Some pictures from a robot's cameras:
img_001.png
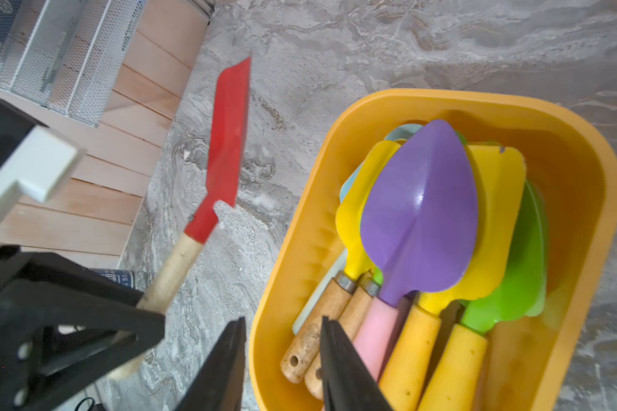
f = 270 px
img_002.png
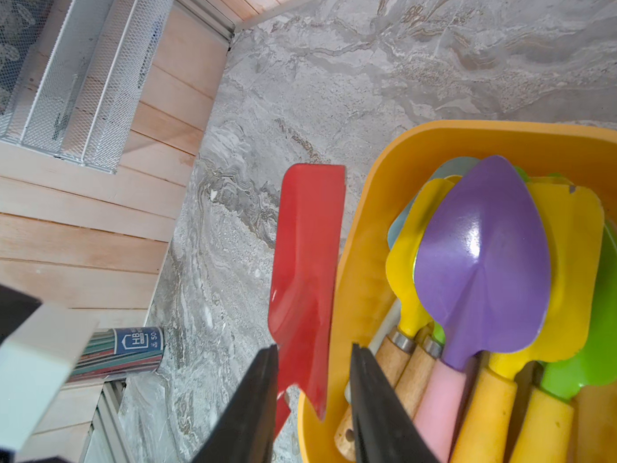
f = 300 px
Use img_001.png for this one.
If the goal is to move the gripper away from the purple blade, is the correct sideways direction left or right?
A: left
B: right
A: left
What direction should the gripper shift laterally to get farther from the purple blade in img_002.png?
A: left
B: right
A: left
